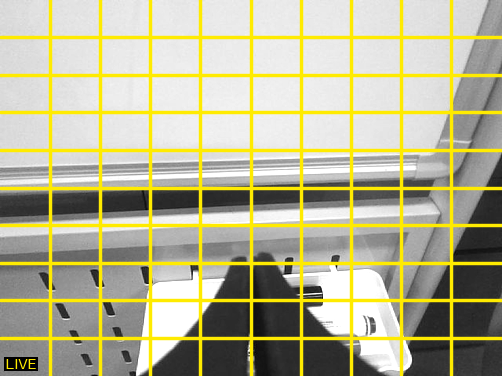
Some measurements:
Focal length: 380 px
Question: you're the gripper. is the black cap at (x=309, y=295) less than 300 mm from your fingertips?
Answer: Yes

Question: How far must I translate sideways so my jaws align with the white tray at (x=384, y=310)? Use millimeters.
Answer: Right by 110 mm

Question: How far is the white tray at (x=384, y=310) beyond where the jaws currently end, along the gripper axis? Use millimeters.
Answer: 162 mm

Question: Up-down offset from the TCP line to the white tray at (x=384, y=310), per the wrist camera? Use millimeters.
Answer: Down by 144 mm

